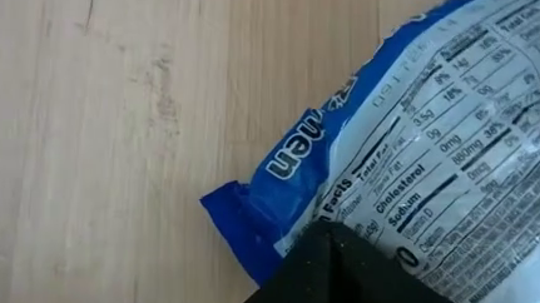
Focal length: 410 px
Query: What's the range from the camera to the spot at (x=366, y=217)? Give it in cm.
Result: 9.5
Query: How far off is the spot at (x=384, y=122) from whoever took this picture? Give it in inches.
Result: 3.8
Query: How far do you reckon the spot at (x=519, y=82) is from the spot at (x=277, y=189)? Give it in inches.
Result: 2.5
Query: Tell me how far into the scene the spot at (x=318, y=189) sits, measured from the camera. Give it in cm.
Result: 9.6
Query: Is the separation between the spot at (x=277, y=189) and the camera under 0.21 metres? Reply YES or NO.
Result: YES
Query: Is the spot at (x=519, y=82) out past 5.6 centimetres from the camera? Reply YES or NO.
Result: YES
